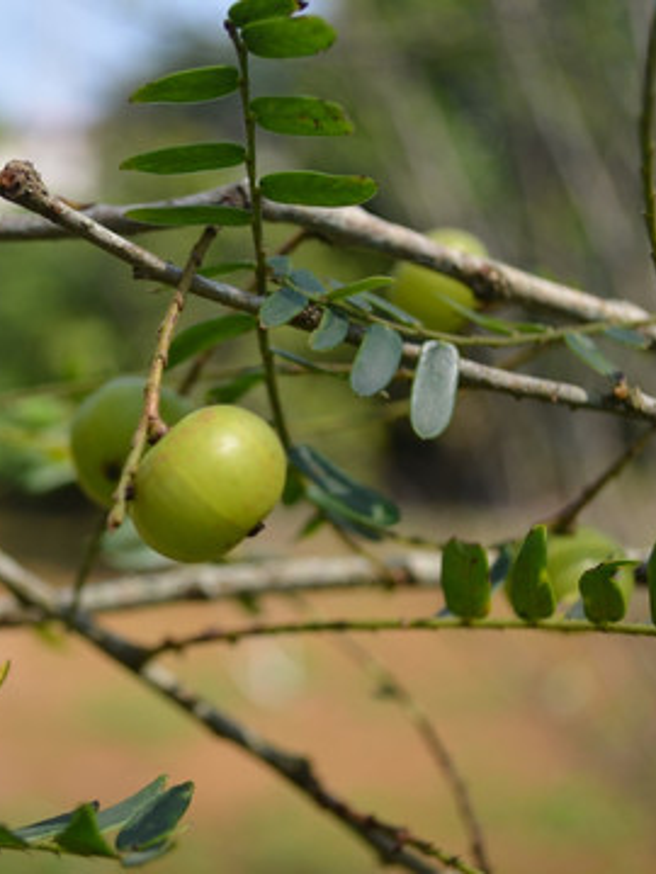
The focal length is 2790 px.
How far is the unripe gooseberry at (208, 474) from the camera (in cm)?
37.2
